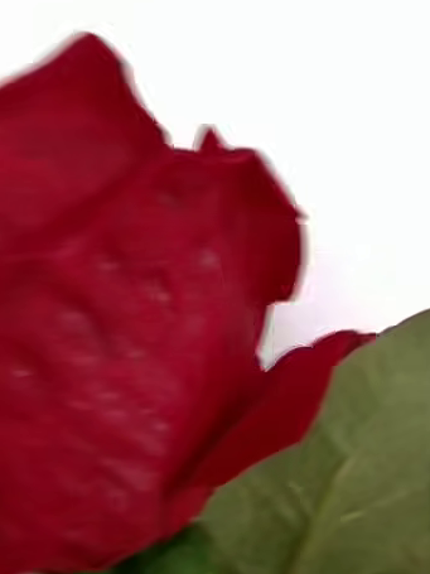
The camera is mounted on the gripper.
how far apart point <391, 289> and point <323, 275>
I need it in cm.
Answer:
~1.9 cm.
how far apart point <254, 62> and point <325, 100>
I need it in cm.
Answer:
~2.2 cm.
how far apart point <178, 51> and point <405, 251>
I need it in cm.
Answer:
~8.0 cm.
Estimate the distance between the camera and point <391, 289>. I need it in cm.
Answer:
~13.1 cm.
what depth is point <254, 62> at
I need it in cm.
Answer:
~13.8 cm.
Please tell me the depth of point <225, 112> as seen from the camera. I need it in cm.
Answer:
~13.3 cm.
What depth does the camera see point <323, 275> at (cm)?
Answer:
~12.8 cm.
